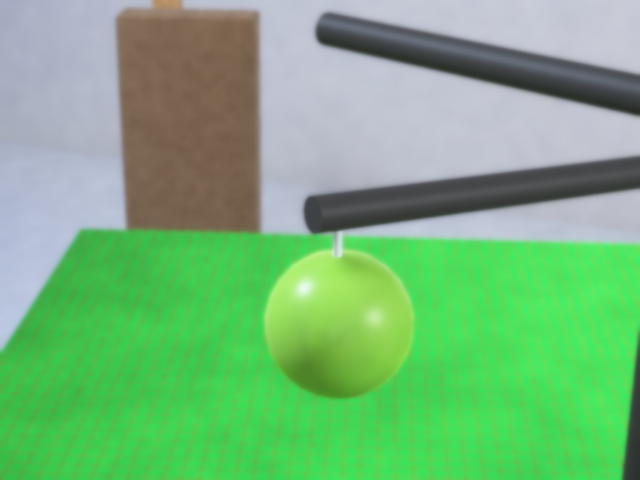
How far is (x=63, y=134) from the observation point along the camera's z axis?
412.0cm

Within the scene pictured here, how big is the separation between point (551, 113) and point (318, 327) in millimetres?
3214

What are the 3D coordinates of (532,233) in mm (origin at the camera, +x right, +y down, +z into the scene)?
(593, -18, 3478)

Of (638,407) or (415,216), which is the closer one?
(415,216)

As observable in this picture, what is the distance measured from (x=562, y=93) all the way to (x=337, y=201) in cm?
11.8

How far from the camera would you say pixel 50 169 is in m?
3.964

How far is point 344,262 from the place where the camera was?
0.346m

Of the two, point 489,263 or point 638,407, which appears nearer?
point 638,407

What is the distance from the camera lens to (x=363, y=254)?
1.161 ft

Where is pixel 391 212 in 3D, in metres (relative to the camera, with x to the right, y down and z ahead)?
(0.020, -0.008, 0.347)

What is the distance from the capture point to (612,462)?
2.182 ft

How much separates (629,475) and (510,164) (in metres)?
3.162

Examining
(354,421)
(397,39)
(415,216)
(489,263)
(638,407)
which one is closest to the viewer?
(415,216)

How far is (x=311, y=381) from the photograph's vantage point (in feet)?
1.131

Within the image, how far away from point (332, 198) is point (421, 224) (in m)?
3.209

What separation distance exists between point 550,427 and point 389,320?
15.10 inches

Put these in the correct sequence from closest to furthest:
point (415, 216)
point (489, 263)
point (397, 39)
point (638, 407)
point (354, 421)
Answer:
point (415, 216), point (638, 407), point (397, 39), point (354, 421), point (489, 263)

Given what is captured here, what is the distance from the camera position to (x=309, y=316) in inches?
13.31

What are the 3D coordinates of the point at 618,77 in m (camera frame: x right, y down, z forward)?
(0.097, -0.053, 0.406)

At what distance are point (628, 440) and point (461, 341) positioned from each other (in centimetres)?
36.0

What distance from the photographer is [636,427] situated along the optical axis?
1.428 ft

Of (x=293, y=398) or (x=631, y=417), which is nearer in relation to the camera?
(x=631, y=417)

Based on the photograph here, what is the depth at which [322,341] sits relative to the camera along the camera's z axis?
337 mm
